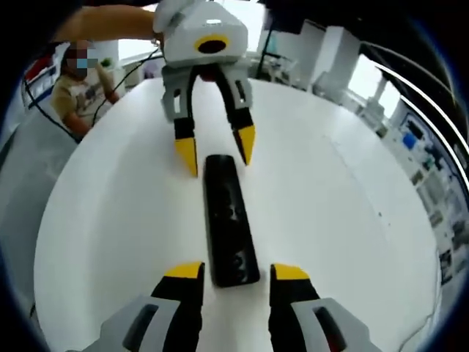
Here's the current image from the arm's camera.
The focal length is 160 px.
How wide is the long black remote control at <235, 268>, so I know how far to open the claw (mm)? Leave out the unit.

40

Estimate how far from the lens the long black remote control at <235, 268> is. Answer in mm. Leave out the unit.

123

